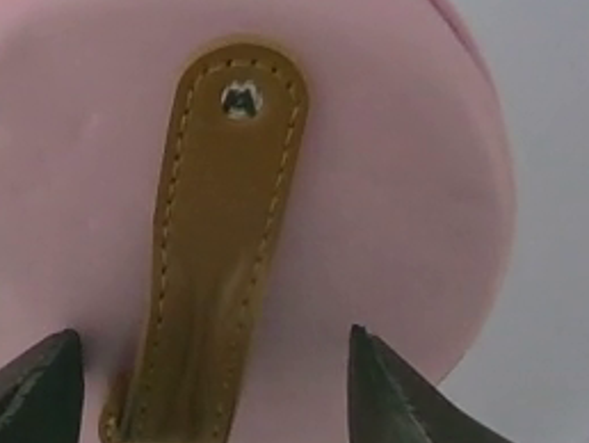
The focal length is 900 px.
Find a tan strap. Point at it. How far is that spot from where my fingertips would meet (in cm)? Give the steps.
Where the fingertips would meet: pixel (210, 351), depth ≈ 14.9 cm
Tan strap: pixel (238, 117), depth ≈ 12.3 cm
Forward = object depth - fingertip depth = 12.3 - 14.9 = -2.6 cm
Right of the fingertips ≈ 0.5 cm
Down from the fingertips ≈ -3.5 cm
Straight-line distance = √(forward² + right² + down²) = √((-2.6)² + 0.5² + (-3.5)²) = 4.4 cm
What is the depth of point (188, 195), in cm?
13.0
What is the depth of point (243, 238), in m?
0.134
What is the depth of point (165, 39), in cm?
12.0
